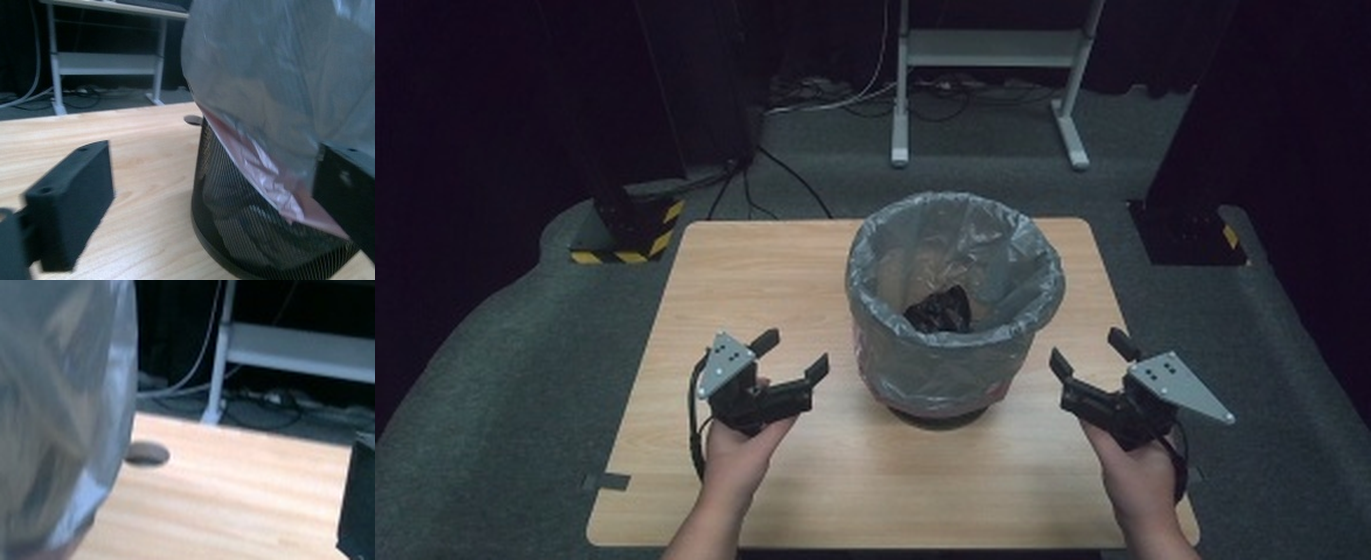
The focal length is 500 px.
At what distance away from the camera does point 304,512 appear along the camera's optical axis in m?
0.422

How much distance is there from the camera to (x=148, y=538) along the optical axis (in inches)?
14.62

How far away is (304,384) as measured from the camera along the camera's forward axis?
85.16 inches

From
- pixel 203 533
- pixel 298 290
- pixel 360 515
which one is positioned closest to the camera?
pixel 360 515

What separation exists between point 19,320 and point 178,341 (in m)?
2.007

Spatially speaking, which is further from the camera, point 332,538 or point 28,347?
point 332,538

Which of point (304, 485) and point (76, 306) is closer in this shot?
point (76, 306)

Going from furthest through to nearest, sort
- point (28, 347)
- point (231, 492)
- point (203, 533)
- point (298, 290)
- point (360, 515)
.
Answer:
point (298, 290) → point (231, 492) → point (203, 533) → point (28, 347) → point (360, 515)

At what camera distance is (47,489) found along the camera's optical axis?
0.174 meters

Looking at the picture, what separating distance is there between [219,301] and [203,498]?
1.648 meters

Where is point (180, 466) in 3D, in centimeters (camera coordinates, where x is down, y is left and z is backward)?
(4.3, 0.8, -46.6)

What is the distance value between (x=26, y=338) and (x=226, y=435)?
0.402 meters

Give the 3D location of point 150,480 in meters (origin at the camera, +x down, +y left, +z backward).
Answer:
(0.053, 0.034, -0.440)

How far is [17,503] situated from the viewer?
0.163 meters

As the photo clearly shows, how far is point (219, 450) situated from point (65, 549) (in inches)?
12.34

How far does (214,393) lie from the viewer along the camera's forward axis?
6.245 feet

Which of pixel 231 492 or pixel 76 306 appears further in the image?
pixel 231 492

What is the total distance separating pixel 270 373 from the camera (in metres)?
2.169

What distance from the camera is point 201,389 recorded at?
6.953 ft

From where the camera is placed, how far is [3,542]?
6.43 inches

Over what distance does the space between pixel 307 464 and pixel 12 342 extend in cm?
39.5

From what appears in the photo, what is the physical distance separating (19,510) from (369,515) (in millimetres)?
114

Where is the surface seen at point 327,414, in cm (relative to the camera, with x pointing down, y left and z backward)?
(-2.3, -54.2, -210.2)
